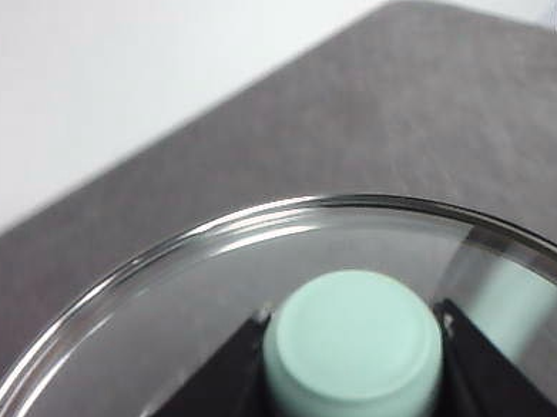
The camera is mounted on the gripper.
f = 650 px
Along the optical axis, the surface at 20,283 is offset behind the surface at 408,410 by 409 millimeters.
